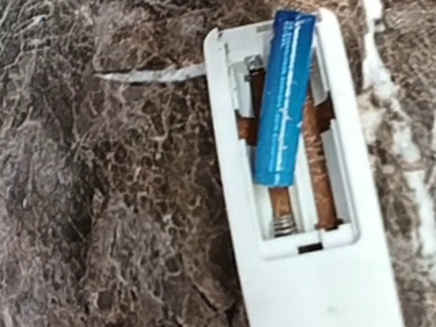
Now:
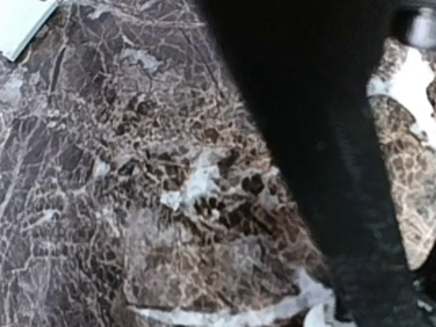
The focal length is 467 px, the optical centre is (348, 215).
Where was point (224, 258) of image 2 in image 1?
[174, 28]
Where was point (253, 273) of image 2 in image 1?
[196, 36]
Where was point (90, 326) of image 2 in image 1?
[63, 95]
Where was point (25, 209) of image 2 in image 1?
[18, 20]
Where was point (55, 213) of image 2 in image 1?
[42, 17]
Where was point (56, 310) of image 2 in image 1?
[37, 88]
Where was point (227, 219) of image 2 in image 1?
[178, 0]
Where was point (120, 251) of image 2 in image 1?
[92, 34]
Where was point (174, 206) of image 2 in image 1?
out of view
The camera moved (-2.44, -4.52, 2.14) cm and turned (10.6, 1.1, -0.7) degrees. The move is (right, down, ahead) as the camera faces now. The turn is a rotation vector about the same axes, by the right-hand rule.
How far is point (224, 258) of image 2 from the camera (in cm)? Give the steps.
In image 1: (174, 28)
Lens distortion: too large to triangulate
Depth by eye: about 11.7 cm
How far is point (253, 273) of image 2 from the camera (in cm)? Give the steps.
In image 1: (196, 36)
Lens distortion: too large to triangulate
Depth by eye: about 11.6 cm
